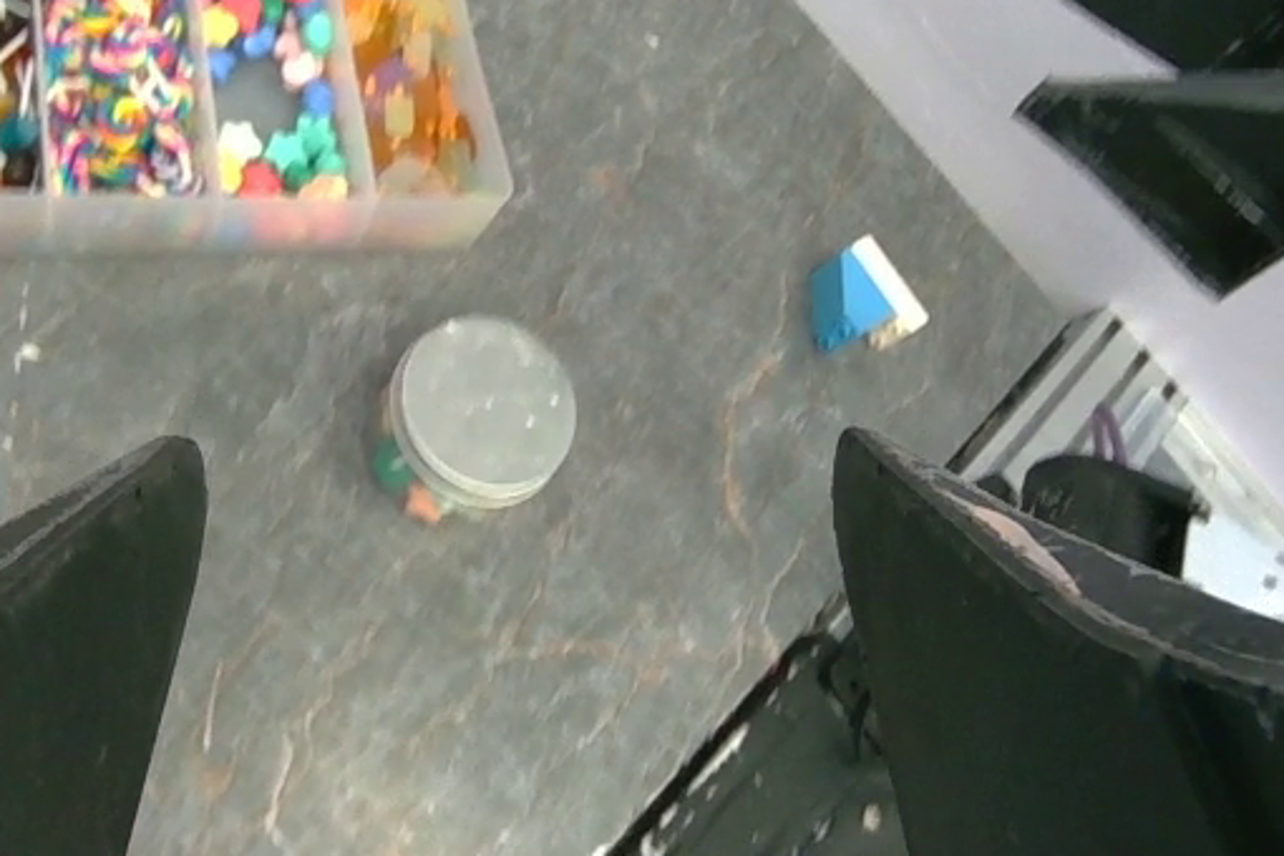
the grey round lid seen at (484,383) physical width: 83 mm
